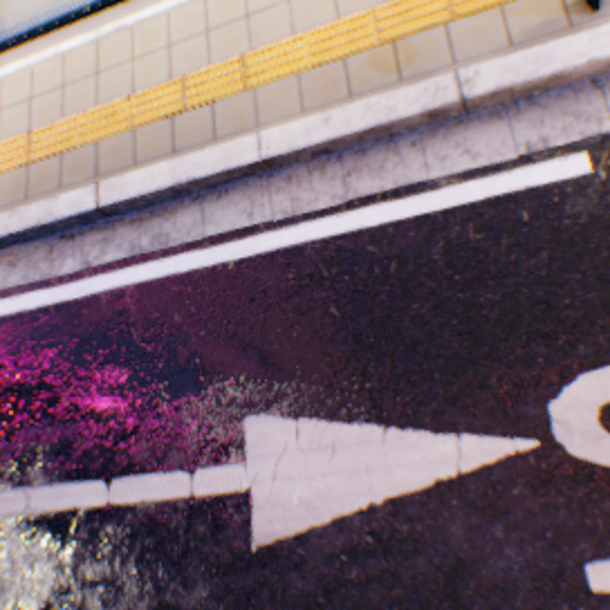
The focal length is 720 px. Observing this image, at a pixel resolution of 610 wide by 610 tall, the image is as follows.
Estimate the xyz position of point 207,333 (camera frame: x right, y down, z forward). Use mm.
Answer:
(-705, 189, 5005)

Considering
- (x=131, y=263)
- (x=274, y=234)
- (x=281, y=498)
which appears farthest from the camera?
(x=131, y=263)

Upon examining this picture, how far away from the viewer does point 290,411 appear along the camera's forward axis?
465cm

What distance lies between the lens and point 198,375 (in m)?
4.93

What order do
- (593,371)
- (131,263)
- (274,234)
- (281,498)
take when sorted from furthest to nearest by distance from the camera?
(131,263) → (274,234) → (281,498) → (593,371)

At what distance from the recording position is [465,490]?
4.20m

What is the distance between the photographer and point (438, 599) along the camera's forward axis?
161 inches

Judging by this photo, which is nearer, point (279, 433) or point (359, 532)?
point (359, 532)

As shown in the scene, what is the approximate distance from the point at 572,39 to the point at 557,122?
496mm

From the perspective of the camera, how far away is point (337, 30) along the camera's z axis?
5107mm

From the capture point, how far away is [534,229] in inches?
176

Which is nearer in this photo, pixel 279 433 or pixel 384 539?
pixel 384 539

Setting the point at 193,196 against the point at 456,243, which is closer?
the point at 456,243

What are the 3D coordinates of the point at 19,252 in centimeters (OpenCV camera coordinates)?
(-243, -45, 579)

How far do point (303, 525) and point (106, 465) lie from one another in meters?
1.50

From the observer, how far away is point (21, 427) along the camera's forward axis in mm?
5304

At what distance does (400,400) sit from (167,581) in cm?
188

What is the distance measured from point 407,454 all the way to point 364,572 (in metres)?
0.71

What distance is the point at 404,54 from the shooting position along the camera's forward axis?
4872mm

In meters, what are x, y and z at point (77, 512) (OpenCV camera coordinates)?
(-1.61, 1.45, 4.94)

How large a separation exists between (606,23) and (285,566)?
3768mm

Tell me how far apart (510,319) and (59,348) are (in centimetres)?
326

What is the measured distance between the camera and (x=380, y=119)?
4790 millimetres
